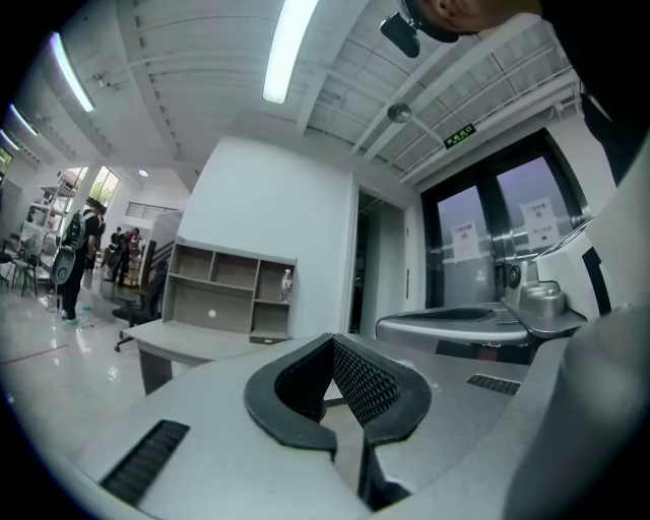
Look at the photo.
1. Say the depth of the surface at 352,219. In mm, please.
1419 millimeters.
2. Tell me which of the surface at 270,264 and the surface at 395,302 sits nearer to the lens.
The surface at 270,264.
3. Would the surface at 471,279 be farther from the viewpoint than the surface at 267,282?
Yes.
